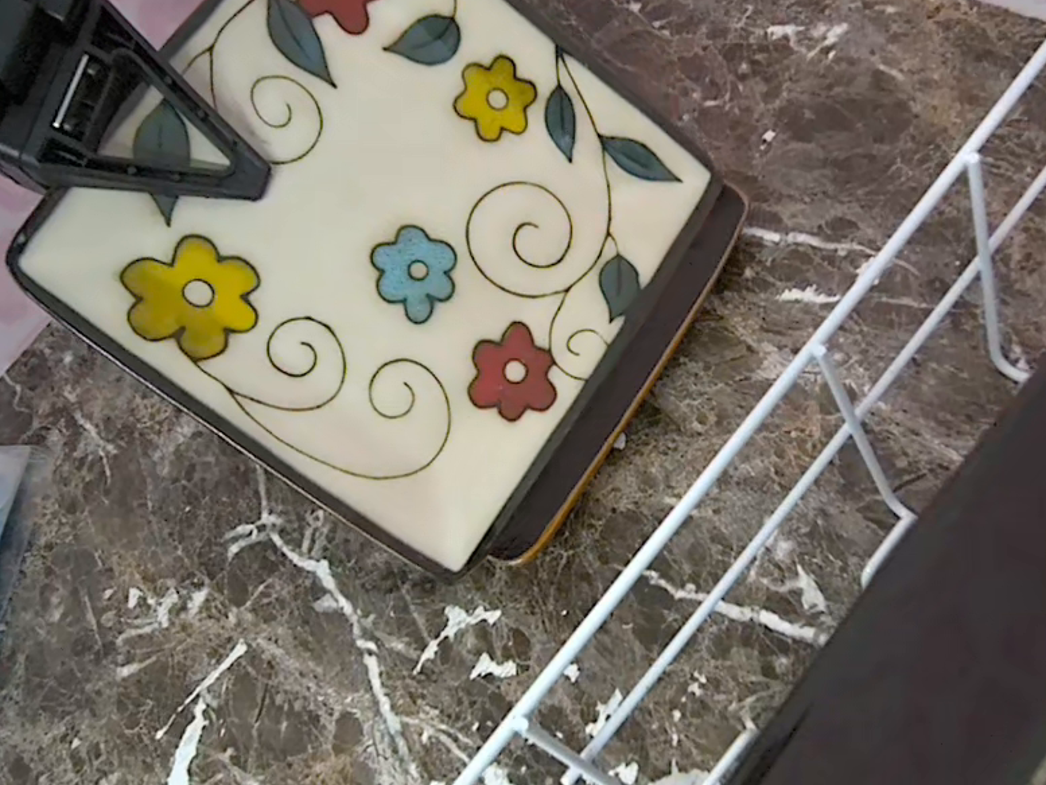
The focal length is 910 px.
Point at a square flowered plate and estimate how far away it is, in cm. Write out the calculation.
Pixel: (422, 322)
Opposite edges: (191, 80), (621, 424)
Apparent size = sqrt((621 - 191)^2 + (424 - 80)^2) = 551 px
Real size: about 21.9 cm
Distance from the camera = focal length * real size / apparent size = 910 * 21.9 / 551 = 36.2 cm
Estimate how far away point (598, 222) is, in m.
0.401
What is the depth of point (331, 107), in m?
0.379
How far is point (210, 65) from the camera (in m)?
0.365
